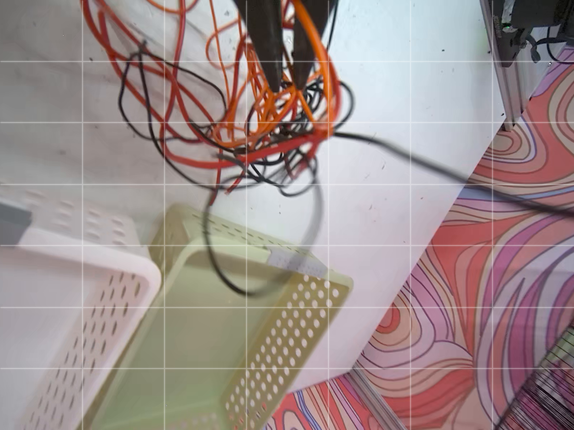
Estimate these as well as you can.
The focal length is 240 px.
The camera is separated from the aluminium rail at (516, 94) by 19.6 inches.
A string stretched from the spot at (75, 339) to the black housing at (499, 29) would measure 24.8 inches.
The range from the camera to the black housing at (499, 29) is 14.1 inches.
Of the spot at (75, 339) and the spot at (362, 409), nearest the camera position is the spot at (75, 339).
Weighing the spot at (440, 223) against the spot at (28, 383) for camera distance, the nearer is the spot at (28, 383).
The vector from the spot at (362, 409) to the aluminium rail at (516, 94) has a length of 30.9 inches.
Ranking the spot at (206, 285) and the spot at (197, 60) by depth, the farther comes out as the spot at (206, 285).
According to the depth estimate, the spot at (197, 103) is 7.6 inches from the camera.
